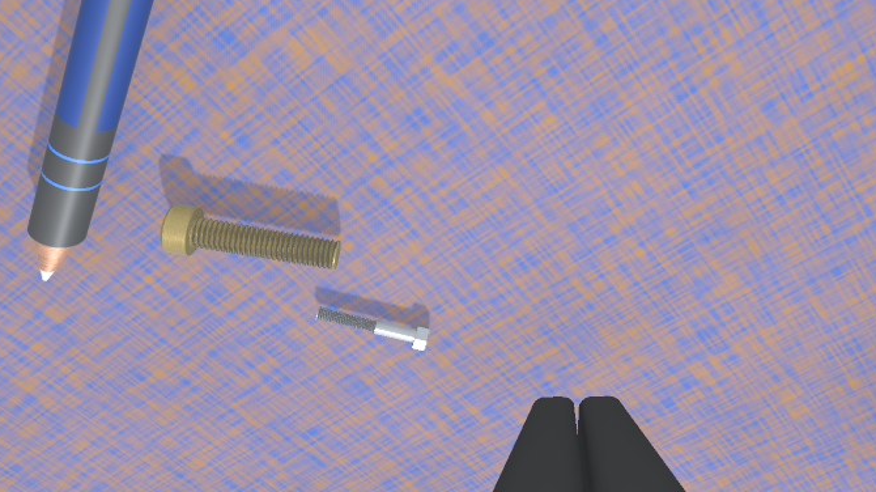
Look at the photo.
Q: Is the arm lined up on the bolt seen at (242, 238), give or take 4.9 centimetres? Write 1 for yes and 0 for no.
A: 0
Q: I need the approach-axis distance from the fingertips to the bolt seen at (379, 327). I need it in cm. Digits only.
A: 11.7
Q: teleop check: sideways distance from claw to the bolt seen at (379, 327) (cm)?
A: 5.5 left
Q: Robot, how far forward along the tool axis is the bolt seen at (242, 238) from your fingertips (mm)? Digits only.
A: 111
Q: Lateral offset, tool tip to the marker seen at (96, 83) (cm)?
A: 12.2 left
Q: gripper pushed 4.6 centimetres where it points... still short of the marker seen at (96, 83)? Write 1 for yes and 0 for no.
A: 1
